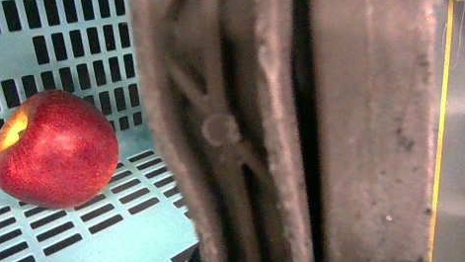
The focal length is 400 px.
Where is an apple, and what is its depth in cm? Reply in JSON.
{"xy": [54, 149], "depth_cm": 23.7}
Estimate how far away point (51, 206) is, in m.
0.26
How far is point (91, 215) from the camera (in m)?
0.26
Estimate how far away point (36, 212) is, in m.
0.27
